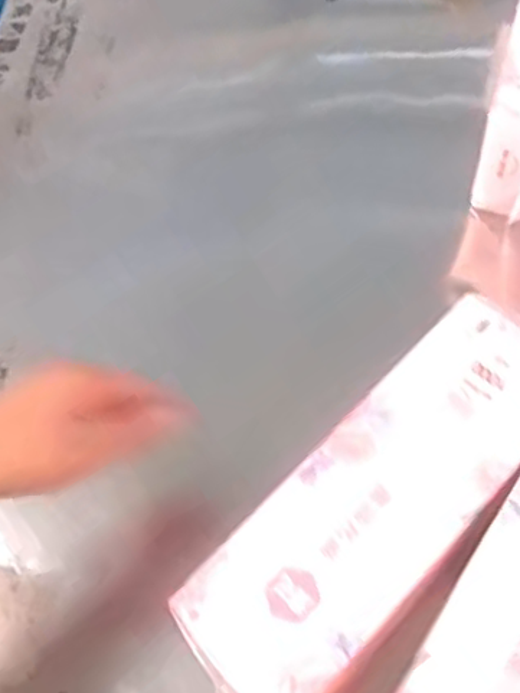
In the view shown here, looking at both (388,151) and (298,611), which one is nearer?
(298,611)

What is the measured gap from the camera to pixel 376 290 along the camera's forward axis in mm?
909

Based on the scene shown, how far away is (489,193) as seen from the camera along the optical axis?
649 millimetres

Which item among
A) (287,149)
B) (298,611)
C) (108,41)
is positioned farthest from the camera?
(287,149)

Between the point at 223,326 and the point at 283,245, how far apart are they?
109mm

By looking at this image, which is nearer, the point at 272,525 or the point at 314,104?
the point at 272,525

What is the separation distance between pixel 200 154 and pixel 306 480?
503 millimetres

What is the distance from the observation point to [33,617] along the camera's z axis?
21.41 inches

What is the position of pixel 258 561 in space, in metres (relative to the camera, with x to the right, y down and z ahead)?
(-0.001, 0.110, 0.420)

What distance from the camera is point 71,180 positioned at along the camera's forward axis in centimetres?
81.9

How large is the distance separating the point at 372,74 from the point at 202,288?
0.922ft

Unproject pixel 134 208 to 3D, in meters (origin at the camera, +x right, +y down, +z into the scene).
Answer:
(-0.127, -0.140, 0.857)

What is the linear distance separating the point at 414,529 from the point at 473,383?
9.2 centimetres

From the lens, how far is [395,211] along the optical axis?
895 mm

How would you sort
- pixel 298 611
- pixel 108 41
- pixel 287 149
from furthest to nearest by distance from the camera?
pixel 287 149, pixel 108 41, pixel 298 611

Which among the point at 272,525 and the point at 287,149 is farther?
the point at 287,149

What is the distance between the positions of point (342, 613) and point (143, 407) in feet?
0.489

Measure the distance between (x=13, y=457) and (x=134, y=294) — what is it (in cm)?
49.8

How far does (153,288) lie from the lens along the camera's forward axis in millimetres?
889

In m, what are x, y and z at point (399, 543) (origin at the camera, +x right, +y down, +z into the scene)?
(0.072, 0.101, 0.416)

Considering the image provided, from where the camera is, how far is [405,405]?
0.456 meters

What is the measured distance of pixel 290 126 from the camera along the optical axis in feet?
2.825

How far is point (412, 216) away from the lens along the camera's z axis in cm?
89.0
